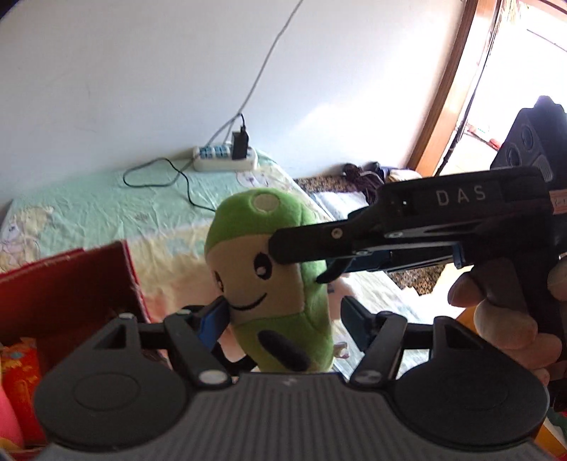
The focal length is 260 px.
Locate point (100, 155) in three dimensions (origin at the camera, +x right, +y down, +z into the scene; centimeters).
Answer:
(-47.9, -20.0, 51.0)

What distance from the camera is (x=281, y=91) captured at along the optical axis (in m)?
0.70

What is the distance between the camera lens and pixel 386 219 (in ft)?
0.29

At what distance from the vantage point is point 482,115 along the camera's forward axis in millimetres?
1556

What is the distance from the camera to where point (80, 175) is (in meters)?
0.50

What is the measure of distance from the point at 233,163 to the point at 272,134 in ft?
0.69

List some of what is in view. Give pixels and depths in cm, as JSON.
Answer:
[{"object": "red box", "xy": [71, 284], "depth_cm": 22.0}, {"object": "power strip", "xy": [225, 160], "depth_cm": 64.1}, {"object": "green plush toy", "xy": [269, 294], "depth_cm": 13.1}, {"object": "cartoon-print sheet", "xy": [106, 213], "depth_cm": 44.5}]

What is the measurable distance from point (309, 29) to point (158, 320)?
0.79 meters

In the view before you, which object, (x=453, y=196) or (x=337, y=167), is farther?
(x=337, y=167)

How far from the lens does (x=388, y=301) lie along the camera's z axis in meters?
0.44

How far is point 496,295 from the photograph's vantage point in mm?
100

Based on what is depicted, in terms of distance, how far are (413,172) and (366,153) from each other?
0.32 m

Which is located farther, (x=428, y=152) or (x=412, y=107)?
(x=428, y=152)

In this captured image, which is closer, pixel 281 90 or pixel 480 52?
pixel 281 90

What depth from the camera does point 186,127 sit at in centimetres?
61.3

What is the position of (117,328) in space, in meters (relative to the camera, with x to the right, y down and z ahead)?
(-0.064, 0.034, 0.077)

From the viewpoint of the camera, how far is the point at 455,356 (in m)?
0.06

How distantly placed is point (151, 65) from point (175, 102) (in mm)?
121
